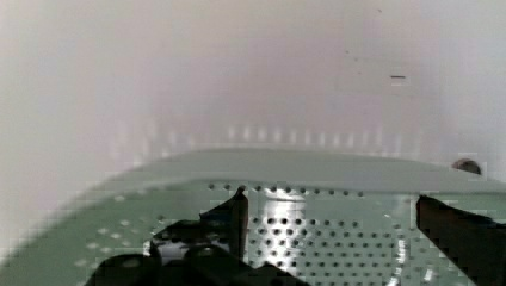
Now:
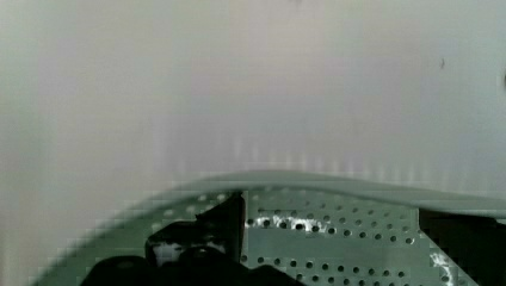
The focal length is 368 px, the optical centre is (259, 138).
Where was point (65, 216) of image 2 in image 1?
out of view
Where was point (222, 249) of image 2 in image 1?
on the gripper
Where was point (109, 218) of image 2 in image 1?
out of view
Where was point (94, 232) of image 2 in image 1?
out of view
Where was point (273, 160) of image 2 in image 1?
out of view
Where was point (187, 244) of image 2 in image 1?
on the gripper
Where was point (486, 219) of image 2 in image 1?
on the gripper
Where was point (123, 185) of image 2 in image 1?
out of view
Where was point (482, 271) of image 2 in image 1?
on the gripper
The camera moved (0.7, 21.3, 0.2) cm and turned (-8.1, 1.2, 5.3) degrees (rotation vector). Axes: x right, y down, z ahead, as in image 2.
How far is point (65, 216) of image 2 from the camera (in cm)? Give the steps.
Same point in image 1: out of view, so can't triangulate
Estimated depth ≈ 20.5 cm
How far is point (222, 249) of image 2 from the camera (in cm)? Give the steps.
Same point in image 1: it moves with the camera, so can't triangulate
Estimated depth ≈ 10.9 cm
